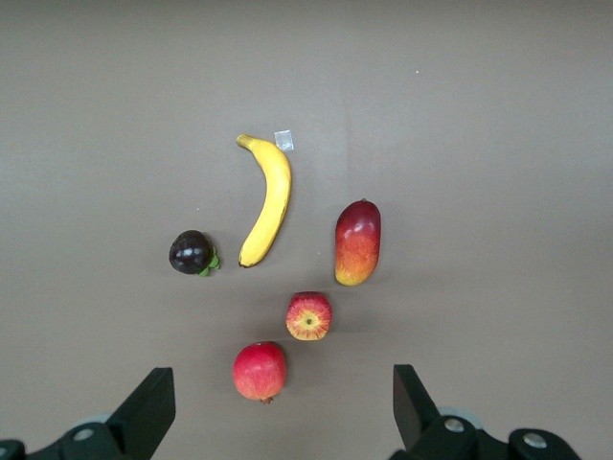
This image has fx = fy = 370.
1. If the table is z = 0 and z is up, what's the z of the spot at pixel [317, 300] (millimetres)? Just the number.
54
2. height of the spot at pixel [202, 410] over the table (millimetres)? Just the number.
0
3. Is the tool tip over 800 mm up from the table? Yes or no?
no
